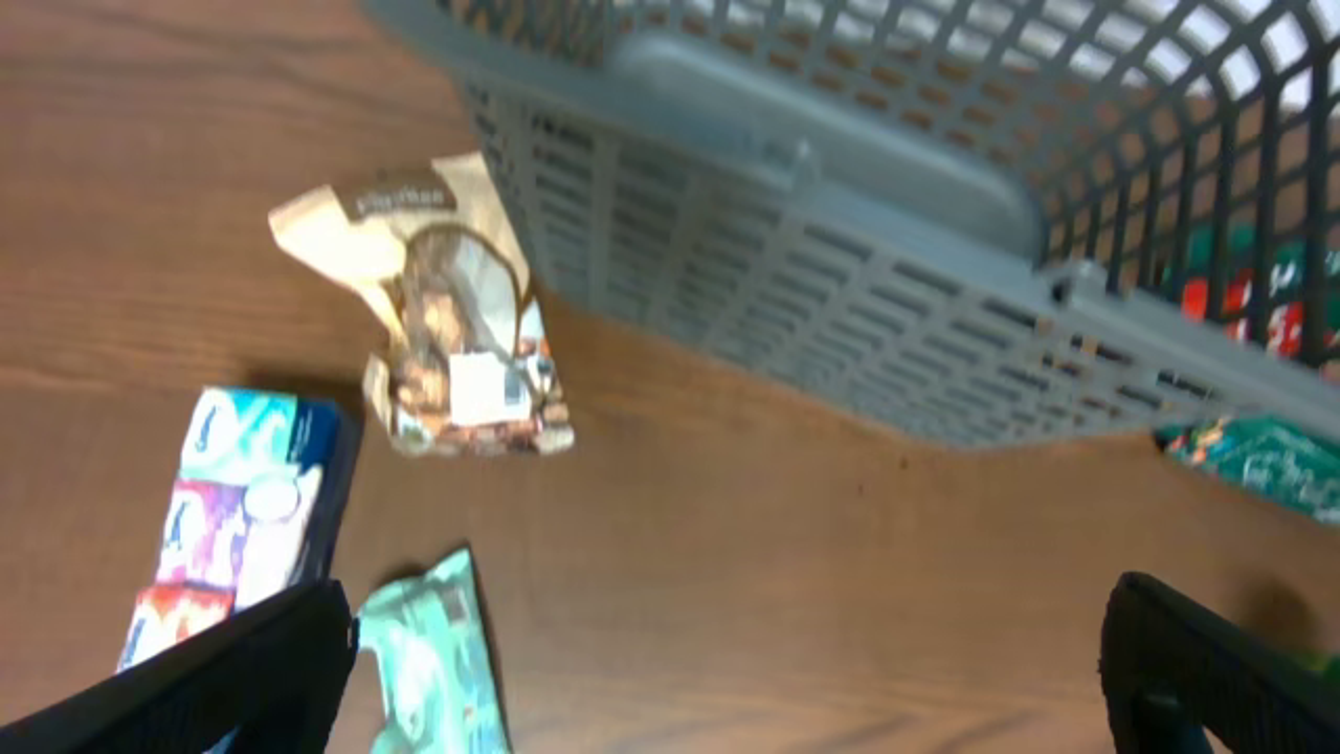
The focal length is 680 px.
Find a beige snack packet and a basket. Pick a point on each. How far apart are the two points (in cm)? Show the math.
Beige snack packet: pixel (403, 233), depth ≈ 42.0 cm
Basket: pixel (951, 206), depth ≈ 51.3 cm
Offset in the image plane ≈ 38.0 cm
Depth offset = 51.3 − 42.0 = 9.3 cm
Distance = √(offset in the image plane² + depth offset²) = √(38.0² + 9.3²) = 39.1 cm
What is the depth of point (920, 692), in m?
0.44
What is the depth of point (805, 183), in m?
0.21
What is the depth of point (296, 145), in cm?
47.7
